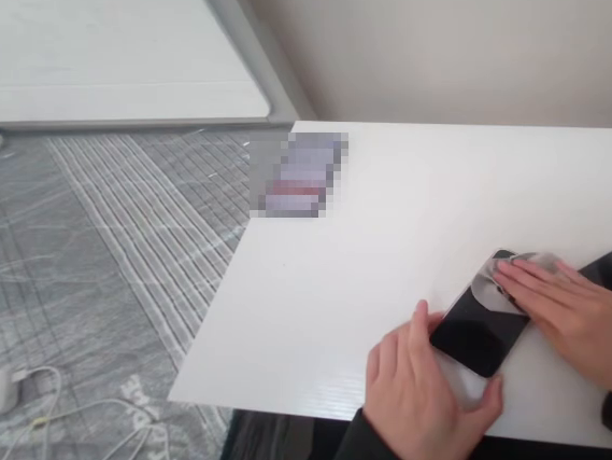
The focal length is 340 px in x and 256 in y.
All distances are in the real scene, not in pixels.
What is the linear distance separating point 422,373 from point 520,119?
0.829 m

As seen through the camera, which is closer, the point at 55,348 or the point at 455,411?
the point at 455,411

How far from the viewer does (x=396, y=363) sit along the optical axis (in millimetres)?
302

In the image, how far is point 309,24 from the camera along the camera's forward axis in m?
0.638

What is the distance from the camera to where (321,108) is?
834 millimetres

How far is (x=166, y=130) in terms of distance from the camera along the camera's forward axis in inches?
35.41

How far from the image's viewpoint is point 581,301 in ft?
0.806

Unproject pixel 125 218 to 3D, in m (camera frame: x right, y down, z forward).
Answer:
(-0.328, -0.039, 0.791)

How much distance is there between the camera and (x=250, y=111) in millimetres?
780

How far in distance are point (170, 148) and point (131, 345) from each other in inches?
20.00

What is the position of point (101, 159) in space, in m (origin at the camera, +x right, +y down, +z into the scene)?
(-0.439, -0.221, 0.912)

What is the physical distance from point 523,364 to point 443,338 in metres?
0.393

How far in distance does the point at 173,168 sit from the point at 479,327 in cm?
75.1

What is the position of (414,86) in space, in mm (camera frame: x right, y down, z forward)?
(240, -442, 709)

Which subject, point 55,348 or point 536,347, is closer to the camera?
point 536,347

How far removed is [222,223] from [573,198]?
589 mm

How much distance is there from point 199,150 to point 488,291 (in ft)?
2.379

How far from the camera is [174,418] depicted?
57.1 centimetres

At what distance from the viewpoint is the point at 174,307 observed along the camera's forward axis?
2.157 feet

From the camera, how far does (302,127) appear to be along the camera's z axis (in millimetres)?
514
